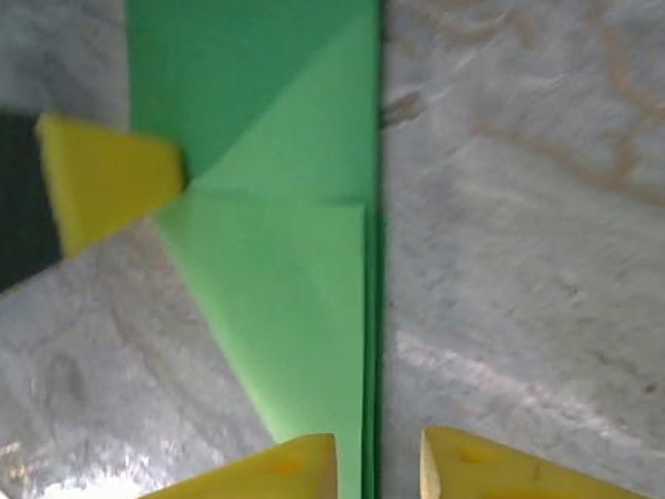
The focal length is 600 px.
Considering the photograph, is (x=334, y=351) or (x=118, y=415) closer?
(x=334, y=351)

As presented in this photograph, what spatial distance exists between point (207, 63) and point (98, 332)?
112 mm

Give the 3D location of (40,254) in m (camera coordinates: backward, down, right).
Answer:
(-0.150, 0.001, -0.071)

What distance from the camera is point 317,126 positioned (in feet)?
0.473

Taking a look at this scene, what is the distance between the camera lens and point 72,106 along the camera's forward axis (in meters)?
0.215

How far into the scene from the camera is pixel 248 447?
0.582 feet

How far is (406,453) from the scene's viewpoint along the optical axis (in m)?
0.141

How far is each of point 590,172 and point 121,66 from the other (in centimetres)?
15.0

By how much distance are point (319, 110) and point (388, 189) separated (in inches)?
1.06

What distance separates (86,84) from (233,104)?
0.246ft

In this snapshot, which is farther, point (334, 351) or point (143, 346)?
point (143, 346)

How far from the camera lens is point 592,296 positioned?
108 mm

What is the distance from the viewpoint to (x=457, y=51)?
119mm

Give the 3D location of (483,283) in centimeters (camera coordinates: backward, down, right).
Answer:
(-12.2, 0.7, 3.1)

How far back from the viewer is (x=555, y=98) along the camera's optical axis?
0.108 metres

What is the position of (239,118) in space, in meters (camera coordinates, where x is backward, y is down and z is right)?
(-0.161, -0.035, -0.025)

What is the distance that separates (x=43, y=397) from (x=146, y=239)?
11.0 centimetres

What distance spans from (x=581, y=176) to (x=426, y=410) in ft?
0.206

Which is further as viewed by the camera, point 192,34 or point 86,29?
point 86,29

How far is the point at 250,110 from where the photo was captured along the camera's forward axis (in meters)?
0.158

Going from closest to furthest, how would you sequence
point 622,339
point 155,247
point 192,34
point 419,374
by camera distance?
point 622,339, point 419,374, point 192,34, point 155,247

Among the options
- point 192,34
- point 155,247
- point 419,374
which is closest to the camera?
point 419,374

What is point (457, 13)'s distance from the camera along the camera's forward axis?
0.118m
